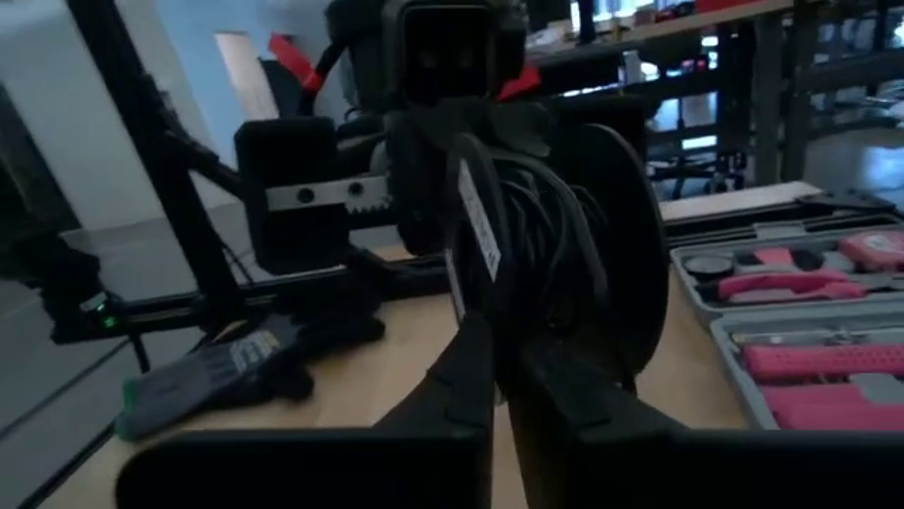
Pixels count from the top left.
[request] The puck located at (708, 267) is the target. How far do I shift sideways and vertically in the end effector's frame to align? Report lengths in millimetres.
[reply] 217 mm to the right / 99 mm down.
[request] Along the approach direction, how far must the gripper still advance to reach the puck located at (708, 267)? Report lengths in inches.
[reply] 11.3 in.
